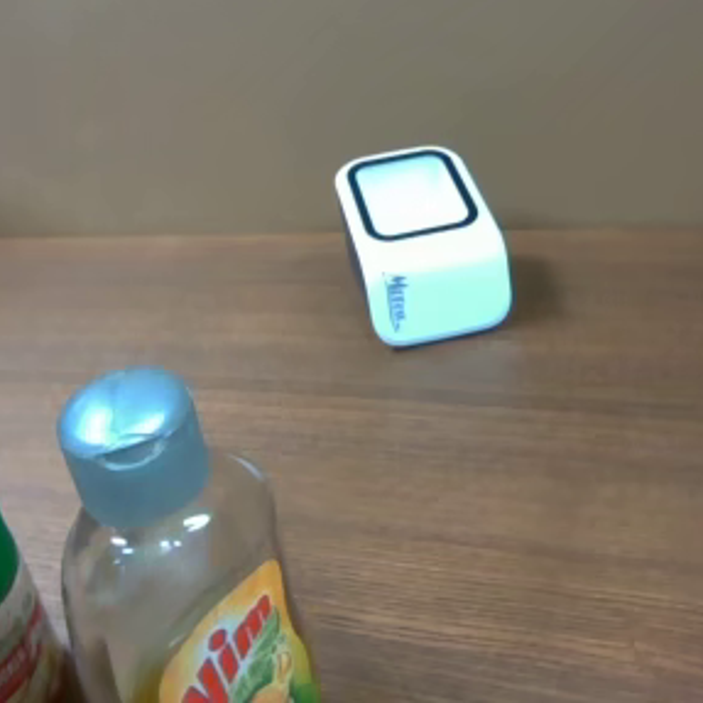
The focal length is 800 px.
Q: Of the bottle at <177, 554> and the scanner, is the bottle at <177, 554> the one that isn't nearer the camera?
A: no
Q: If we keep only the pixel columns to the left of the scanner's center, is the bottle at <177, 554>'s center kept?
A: yes
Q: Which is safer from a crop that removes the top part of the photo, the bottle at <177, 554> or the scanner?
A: the bottle
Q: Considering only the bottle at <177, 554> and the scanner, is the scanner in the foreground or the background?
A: the background
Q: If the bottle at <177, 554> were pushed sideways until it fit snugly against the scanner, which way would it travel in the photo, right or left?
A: right
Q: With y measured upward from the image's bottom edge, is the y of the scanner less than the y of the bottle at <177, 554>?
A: no
